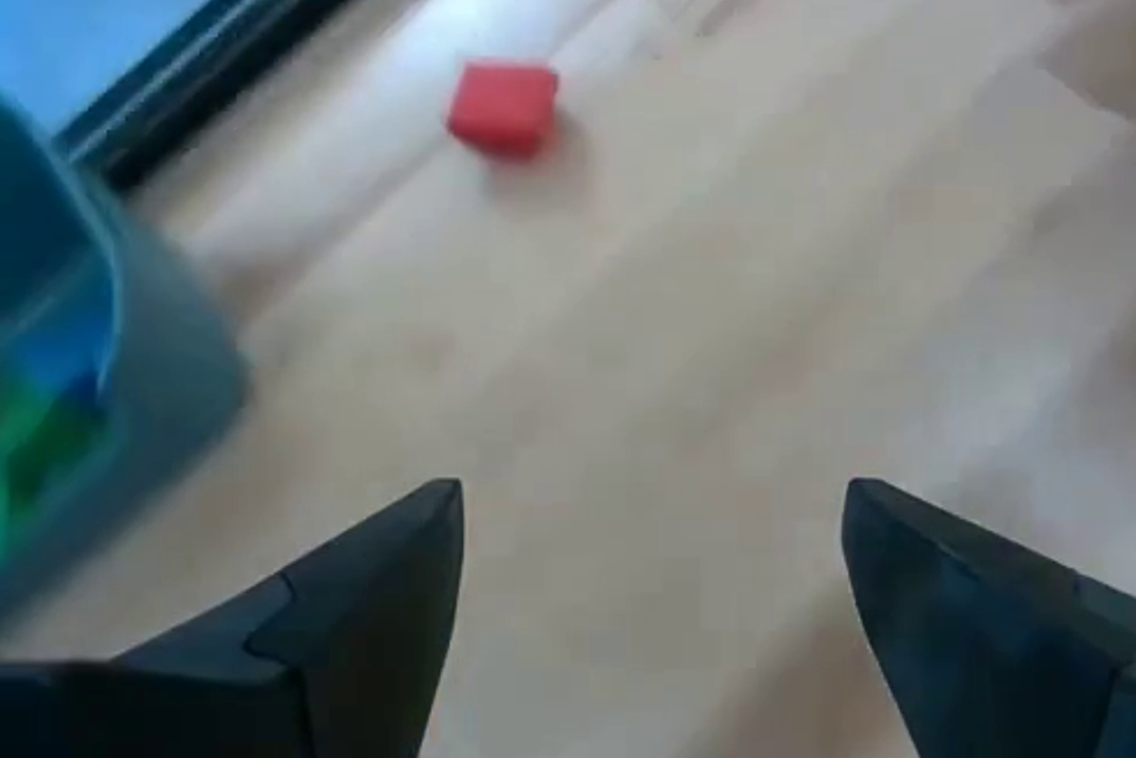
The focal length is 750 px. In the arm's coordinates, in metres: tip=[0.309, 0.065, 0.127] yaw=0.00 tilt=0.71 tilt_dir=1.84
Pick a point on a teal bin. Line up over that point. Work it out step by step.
Teal bin: at (19, 286)
Spot straight below the gripper: (725, 585)
Gap right in the image ≈ -0.292 m
Gap up in the image ≈ 0.126 m
Image right, in the arm's axes = (cos(yaw), sin(yaw)) = (cos(0.00), sin(0.00)) = (1.000, 0.000)
Image up, in the arm's axes = (-sin(yaw), cos(yaw)) = (0.000, 1.000)
Move = gap right * image right + gap up * image up = -0.292 * (1.000, 0.000) + 0.126 * (0.000, 1.000) = (-0.292, 0.126) m
New position = tip + move = (0.309, 0.065) + (-0.292, 0.126) = (0.017, 0.191) m
Distance to move = sqrt((-0.292)^2 + 0.126^2) = 0.318 m
Lined up to begin with (within 0.02 m)? 0.318 >= 0.02, so no
